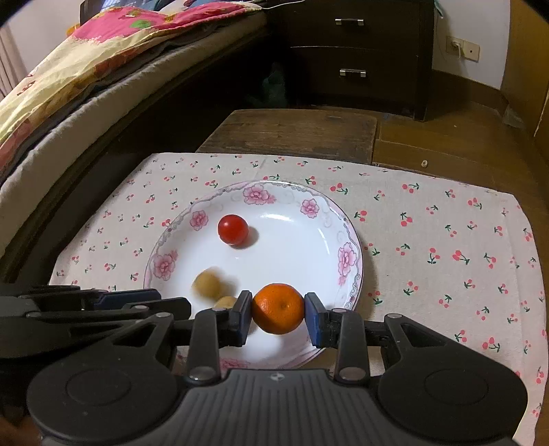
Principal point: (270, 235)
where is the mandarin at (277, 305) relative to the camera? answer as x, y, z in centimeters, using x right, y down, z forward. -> (0.1, 3.6, 13.4)
